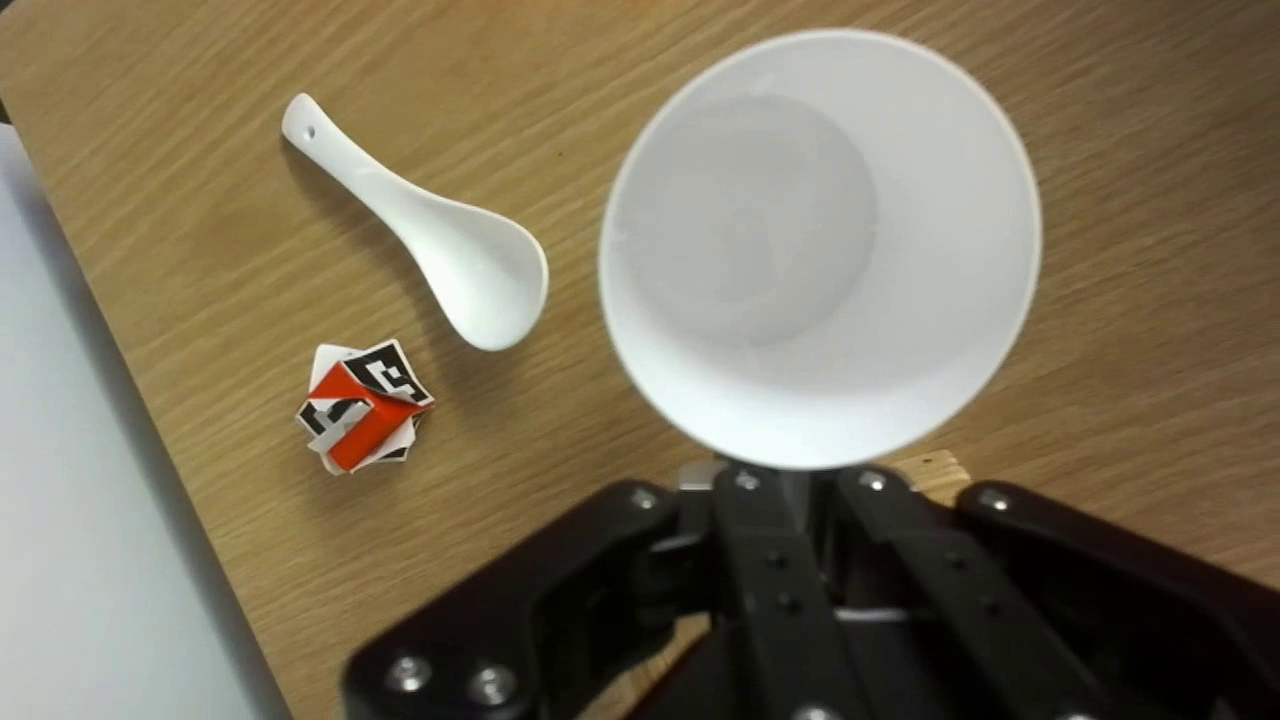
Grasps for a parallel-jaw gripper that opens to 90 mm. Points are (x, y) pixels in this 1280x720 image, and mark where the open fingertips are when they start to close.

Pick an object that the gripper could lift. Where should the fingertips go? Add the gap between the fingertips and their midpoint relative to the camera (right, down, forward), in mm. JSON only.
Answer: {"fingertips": [[305, 382], [476, 401]], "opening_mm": 70, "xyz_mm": [-91, 10, 266]}

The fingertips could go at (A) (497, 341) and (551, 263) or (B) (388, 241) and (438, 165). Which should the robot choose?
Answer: B

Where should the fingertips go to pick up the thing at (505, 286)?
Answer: [[385, 251], [457, 159]]

